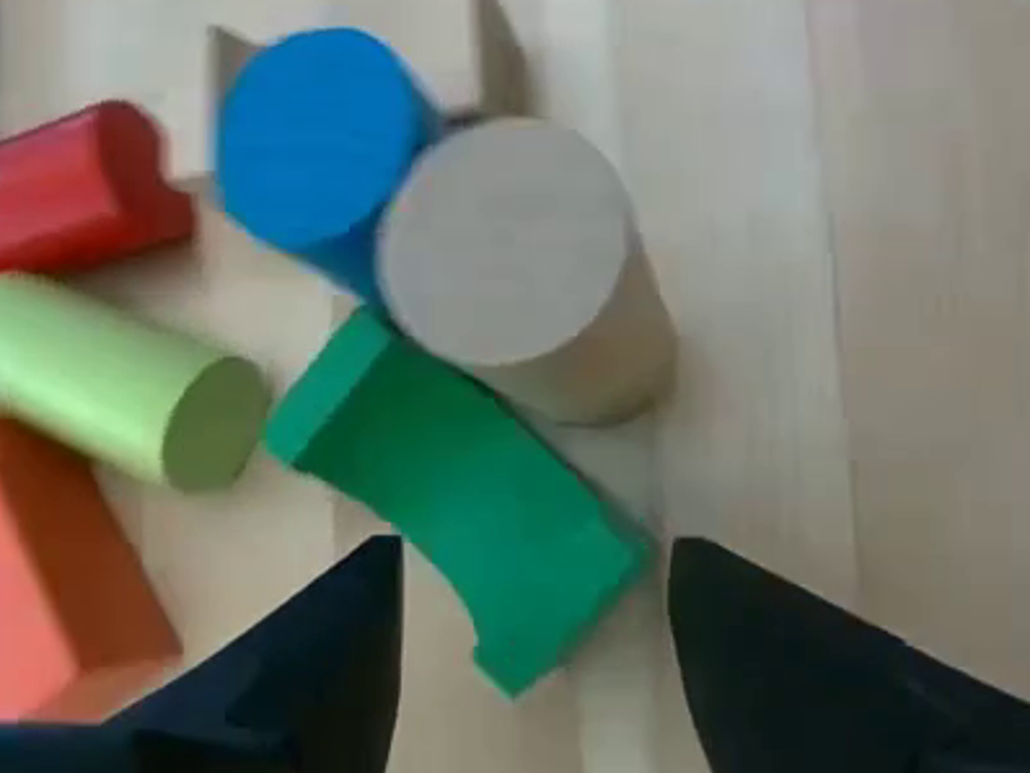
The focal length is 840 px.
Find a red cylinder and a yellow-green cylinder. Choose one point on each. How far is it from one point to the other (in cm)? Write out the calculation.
Red cylinder: at (32, 197), depth ~ 16.6 cm
Yellow-green cylinder: at (97, 378), depth ~ 15.2 cm
Gap across the image ~ 4.2 cm
Depth gap = 16.6 - 15.2 = 1.4 cm
Total distance = sqrt(gap across the image**2 + depth gap**2) = sqrt(4.2**2 + 1.4**2) = 4.4 cm
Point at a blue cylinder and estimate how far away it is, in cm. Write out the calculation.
Location: (317, 133)
Edge pixels: (283, 249), (360, 32)
Span in pixels = sqrt((360 - 283)**2 + (249 - 32)**2) = 230 px
True span ~ 2.9 cm
Distance = focal length * true span / span in pixels = 840 * 2.9 / 230 = 10.6 cm
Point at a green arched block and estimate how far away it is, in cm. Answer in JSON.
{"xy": [459, 495], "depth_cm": 13.3}
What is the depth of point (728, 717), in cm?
8.6
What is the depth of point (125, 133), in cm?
16.7
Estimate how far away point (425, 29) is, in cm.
13.5
